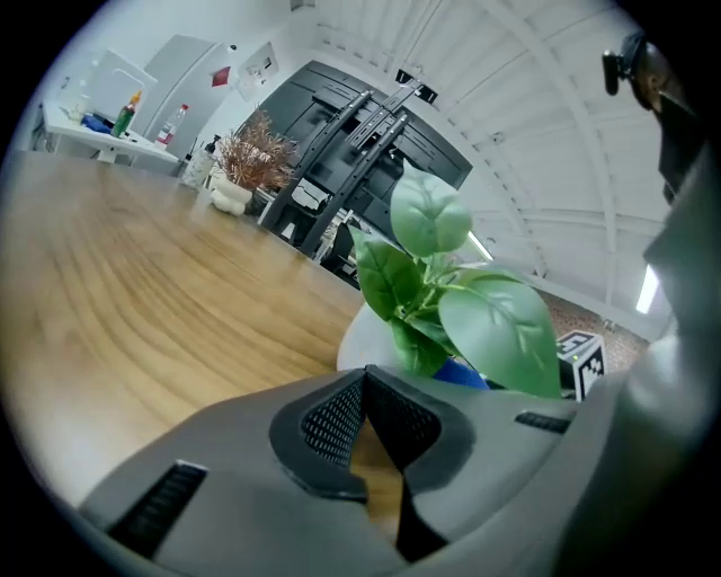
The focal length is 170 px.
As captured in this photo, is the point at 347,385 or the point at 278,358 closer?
the point at 347,385

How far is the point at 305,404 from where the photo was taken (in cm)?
6.3

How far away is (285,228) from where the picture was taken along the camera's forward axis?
1.572 metres

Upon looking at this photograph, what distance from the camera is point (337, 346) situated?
8.39 inches

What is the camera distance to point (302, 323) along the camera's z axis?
0.678 feet

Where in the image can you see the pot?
[355,336]

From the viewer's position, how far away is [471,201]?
2663mm

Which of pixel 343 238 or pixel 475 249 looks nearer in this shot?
pixel 343 238

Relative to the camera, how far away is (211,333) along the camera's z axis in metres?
0.108

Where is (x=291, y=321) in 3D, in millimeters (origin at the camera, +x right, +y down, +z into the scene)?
(-85, 42, 195)

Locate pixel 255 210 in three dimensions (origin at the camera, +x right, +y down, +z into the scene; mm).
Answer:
(-1520, -1095, 2082)

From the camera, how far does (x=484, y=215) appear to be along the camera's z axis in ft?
8.980

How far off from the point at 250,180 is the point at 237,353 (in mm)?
440

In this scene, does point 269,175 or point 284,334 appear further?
point 269,175

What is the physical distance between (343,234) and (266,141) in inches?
65.44

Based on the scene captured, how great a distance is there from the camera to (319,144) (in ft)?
1.852

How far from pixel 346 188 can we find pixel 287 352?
655 mm

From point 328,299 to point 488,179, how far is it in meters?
2.758
